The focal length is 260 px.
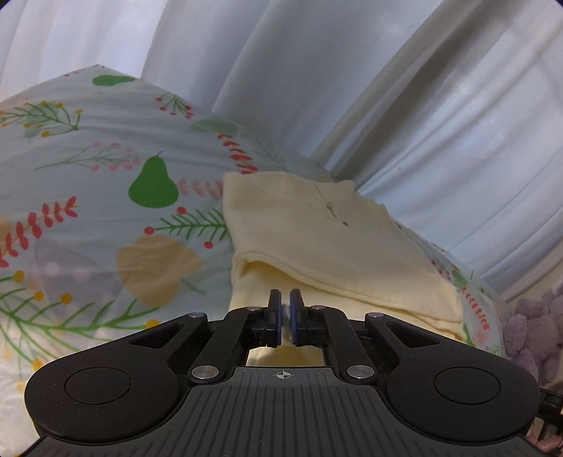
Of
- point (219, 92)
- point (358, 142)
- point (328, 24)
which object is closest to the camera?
point (328, 24)

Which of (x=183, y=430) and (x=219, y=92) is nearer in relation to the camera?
(x=183, y=430)

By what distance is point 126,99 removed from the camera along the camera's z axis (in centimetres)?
32.9

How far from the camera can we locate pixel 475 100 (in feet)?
1.152

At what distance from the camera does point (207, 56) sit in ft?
1.208

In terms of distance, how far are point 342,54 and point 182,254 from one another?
1.250ft

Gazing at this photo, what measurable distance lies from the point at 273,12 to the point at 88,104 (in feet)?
1.046

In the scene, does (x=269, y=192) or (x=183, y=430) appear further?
(x=269, y=192)

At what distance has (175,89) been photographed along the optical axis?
416 millimetres

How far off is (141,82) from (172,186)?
28.0 centimetres

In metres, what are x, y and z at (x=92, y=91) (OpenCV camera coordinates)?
(-0.321, -0.239, 0.307)

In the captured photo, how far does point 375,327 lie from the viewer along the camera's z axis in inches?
3.33

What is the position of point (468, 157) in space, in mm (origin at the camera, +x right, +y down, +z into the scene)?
(390, -160, 440)

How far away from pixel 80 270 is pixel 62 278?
2.0cm

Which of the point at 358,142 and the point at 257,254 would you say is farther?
the point at 358,142

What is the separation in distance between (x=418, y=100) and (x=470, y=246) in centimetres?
44.4

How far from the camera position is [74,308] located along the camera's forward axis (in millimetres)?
154

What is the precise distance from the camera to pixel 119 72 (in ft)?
1.231

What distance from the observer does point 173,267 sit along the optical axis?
0.227 m

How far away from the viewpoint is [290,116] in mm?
448

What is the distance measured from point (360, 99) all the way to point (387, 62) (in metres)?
0.085

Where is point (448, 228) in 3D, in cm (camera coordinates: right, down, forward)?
(42.4, -1.3, 58.7)

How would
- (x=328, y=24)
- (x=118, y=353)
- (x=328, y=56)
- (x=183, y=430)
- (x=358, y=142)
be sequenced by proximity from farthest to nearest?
(x=358, y=142), (x=328, y=56), (x=328, y=24), (x=118, y=353), (x=183, y=430)
